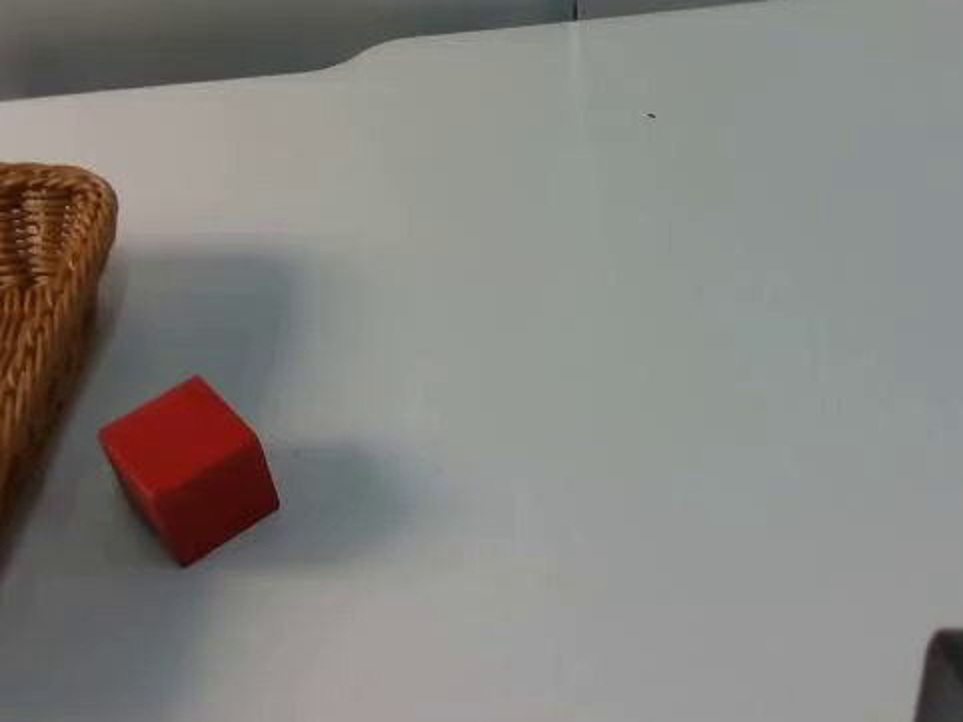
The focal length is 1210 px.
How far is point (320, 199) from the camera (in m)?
0.697
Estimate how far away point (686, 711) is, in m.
0.463
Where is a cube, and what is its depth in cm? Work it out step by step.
Pixel: (190, 465)
Edges: (152, 403), (234, 533)
Span in the image = √((234 - 152)² + (533 - 403)²) = 154 px
Physical span ≈ 6.6 cm
Distance from the camera = focal length · physical span / span in the image = 1210 · 6.6 / 154 = 51.9 cm
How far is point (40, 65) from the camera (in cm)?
83.3
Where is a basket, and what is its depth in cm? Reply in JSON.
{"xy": [8, 241], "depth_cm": 63.2}
